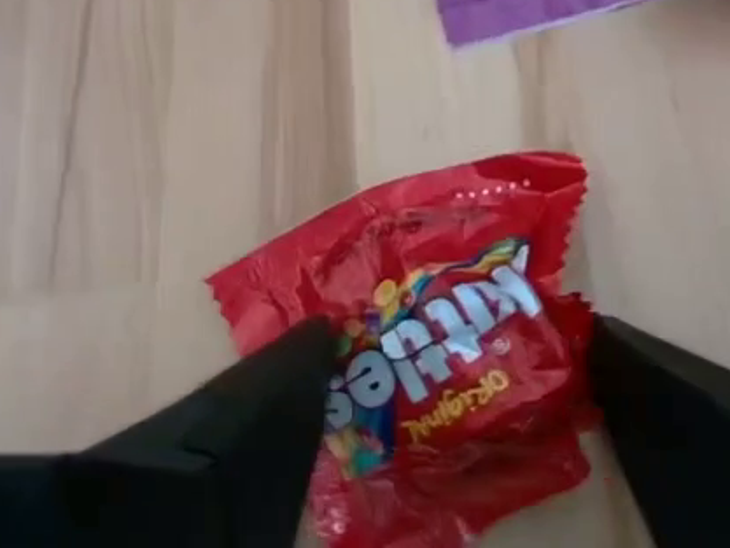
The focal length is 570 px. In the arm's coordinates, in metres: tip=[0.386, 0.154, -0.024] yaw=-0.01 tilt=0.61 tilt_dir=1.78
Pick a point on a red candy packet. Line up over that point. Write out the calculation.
Red candy packet: at (443, 296)
Spot straight below the gripper: (464, 333)
Gap right in the image ~ -0.002 m
Gap up in the image ~ 0.005 m
Image right, in the arm's axes = (cos(yaw), sin(yaw)) = (cos(-0.01), sin(-0.01)) = (1.000, -0.010)
Image up, in the arm's axes = (-sin(yaw), cos(yaw)) = (0.010, 1.000)
Move = gap right * image right + gap up * image up = -0.002 * (1.000, -0.010) + 0.005 * (0.010, 1.000) = (-0.002, 0.005) m
Goal = tip + move = (0.386, 0.154) + (-0.002, 0.005) = (0.384, 0.159) m
Length of the move = sqrt((-0.002)**2 + 0.005**2) = 0.005 m
Already lined up (within 0.02 m)? 0.005 < 0.02, so yes
